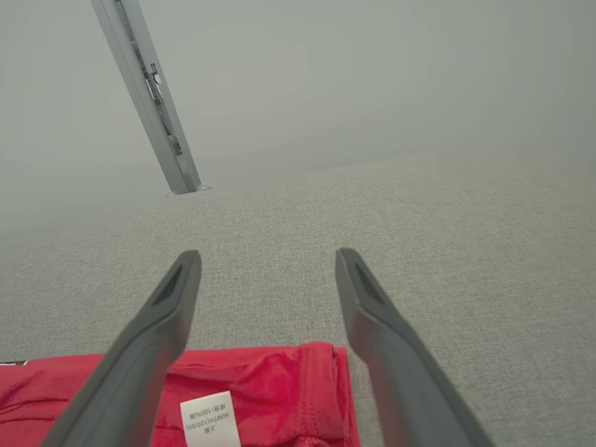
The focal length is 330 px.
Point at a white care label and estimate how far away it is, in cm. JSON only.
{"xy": [208, 410], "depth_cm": 16.5}
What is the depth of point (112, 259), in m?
0.339
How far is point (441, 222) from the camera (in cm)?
29.5
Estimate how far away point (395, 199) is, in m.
0.339
